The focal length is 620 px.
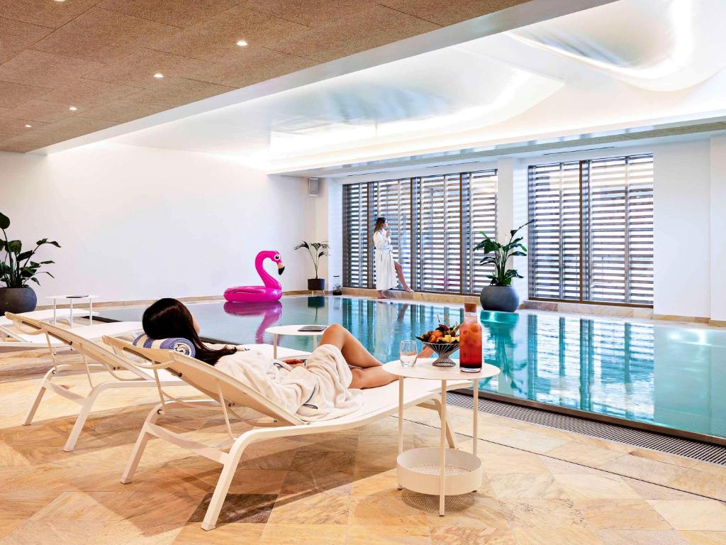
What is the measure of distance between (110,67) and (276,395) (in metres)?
4.04

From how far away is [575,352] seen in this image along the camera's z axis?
21.6 feet

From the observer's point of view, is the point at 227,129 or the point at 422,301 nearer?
the point at 227,129

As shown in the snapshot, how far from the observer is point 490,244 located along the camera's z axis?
1155 cm

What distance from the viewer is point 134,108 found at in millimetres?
7270

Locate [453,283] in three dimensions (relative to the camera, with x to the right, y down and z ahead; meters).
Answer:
(1.98, 0.24, 13.62)

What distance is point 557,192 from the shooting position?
11789mm

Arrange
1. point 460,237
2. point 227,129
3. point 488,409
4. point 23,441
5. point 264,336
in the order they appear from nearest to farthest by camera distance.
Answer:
point 23,441 → point 488,409 → point 264,336 → point 227,129 → point 460,237

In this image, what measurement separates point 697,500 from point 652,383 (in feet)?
7.91

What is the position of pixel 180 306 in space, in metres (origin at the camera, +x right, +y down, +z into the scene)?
(-0.92, 0.17, 3.15)

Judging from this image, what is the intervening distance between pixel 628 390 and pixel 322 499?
2.94 m

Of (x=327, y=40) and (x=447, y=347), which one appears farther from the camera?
(x=327, y=40)

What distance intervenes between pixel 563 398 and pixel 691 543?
2214 mm

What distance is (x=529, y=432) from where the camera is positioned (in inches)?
151

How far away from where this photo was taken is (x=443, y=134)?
446 inches

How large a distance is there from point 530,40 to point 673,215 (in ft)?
15.6

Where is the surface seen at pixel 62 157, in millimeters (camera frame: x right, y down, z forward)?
(-5624, -2158, 11672)

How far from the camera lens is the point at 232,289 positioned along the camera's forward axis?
42.4 ft

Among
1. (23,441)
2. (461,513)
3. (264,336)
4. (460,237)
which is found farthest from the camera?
(460,237)

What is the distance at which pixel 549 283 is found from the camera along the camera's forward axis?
11969mm

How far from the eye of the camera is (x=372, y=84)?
27.6ft

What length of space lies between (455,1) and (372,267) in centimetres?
1121

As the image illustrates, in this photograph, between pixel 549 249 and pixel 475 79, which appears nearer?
pixel 475 79
